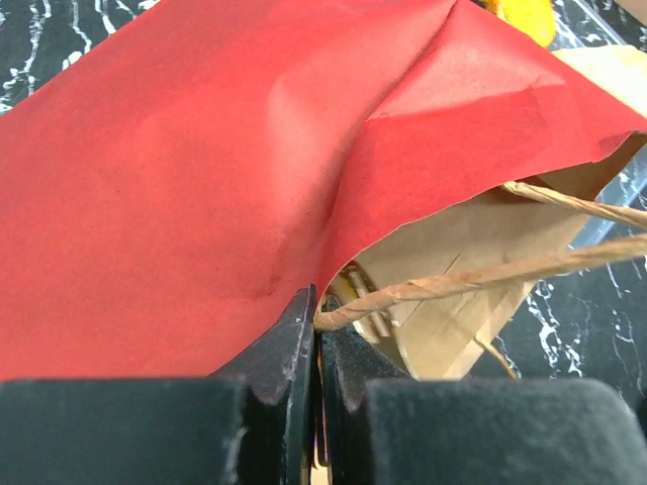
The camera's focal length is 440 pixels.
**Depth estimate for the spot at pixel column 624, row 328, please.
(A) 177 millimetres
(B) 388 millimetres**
(B)

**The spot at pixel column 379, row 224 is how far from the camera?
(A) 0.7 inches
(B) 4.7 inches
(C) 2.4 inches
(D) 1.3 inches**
(B)

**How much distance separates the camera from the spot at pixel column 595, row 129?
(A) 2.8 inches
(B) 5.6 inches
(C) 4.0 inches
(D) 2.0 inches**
(B)

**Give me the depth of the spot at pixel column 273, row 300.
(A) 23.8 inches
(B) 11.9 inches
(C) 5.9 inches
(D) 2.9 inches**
(C)

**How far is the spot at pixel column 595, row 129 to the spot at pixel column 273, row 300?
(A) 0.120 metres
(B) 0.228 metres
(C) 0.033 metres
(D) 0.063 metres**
(A)

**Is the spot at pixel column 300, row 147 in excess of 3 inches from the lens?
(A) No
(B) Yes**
(B)

